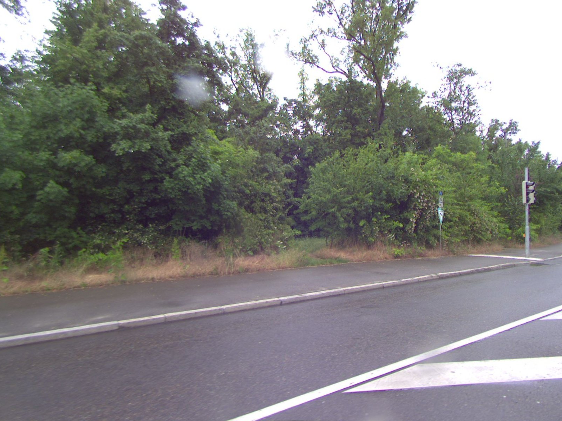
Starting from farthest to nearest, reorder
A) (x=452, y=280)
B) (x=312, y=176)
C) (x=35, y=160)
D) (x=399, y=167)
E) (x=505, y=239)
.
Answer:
1. (x=505, y=239)
2. (x=312, y=176)
3. (x=399, y=167)
4. (x=35, y=160)
5. (x=452, y=280)

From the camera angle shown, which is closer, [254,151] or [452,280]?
[452,280]

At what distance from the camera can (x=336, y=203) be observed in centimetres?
1413

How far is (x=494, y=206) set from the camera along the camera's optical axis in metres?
21.7

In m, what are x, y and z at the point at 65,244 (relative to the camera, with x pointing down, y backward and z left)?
(0.97, -10.72, 6.43)

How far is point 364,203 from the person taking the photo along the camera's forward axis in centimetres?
1428

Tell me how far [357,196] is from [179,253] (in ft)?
25.2

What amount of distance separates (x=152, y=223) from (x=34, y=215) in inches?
138

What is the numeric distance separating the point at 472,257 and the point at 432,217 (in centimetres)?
244

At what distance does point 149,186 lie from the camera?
436 inches

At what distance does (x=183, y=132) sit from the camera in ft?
40.5

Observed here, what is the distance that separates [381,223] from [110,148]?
10492 millimetres

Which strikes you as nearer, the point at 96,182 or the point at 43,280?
the point at 43,280

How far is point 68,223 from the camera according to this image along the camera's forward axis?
11566 millimetres

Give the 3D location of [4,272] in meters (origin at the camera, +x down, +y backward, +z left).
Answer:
(1.46, -8.87, 6.77)

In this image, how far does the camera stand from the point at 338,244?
16.0m

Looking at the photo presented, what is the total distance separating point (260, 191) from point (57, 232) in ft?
21.4

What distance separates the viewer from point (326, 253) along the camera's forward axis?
45.3 ft

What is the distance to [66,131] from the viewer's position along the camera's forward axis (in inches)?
380

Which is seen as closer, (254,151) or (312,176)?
(254,151)

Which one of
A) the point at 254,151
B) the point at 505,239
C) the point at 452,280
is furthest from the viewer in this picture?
the point at 505,239

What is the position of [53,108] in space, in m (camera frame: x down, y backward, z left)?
(-2.67, -9.81, 6.17)

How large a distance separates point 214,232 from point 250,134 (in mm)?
3876
